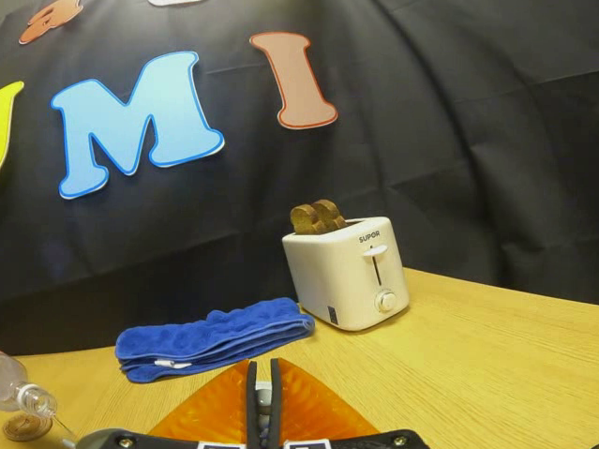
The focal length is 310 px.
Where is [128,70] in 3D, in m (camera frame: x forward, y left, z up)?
(0.584, 0.417, 0.457)

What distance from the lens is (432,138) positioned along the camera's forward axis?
0.660 metres

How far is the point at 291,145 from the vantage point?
0.693 m

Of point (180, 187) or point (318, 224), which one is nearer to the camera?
point (318, 224)

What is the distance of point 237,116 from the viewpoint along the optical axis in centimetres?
65.1

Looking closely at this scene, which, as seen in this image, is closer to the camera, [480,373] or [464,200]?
[480,373]

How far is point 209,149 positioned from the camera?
623 mm

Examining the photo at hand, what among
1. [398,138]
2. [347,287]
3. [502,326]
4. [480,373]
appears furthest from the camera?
[398,138]

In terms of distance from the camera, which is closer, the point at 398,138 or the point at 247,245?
the point at 247,245

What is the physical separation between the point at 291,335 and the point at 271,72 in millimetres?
697

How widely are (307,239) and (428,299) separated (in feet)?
0.787

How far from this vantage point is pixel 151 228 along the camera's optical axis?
580 millimetres

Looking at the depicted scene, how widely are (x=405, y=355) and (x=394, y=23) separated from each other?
893 millimetres

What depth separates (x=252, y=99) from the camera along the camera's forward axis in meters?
0.668

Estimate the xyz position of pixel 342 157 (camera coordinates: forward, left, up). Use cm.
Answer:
(73.7, -11.1, 18.9)

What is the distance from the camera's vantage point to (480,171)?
584mm

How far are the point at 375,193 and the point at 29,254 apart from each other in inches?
34.27

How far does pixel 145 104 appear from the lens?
1.923 ft

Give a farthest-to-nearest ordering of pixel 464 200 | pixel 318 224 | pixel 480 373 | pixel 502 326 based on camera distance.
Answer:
pixel 464 200 → pixel 318 224 → pixel 502 326 → pixel 480 373

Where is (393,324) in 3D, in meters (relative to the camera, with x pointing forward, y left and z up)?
(0.414, -0.145, -0.167)

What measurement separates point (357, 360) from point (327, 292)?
13.1 cm

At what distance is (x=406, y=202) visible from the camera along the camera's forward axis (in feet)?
2.423

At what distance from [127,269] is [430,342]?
58.7 cm
